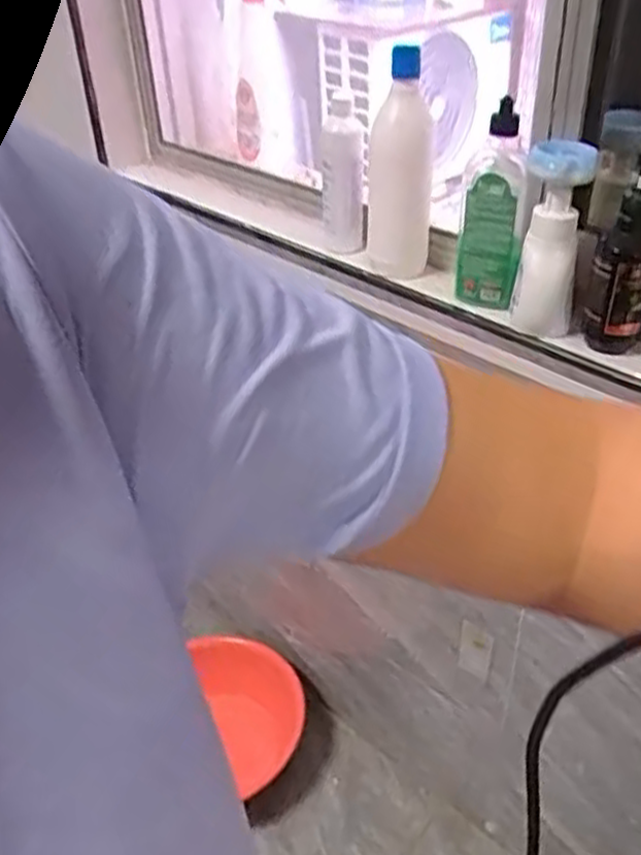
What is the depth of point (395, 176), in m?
0.900
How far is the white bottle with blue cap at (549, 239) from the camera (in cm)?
87.1
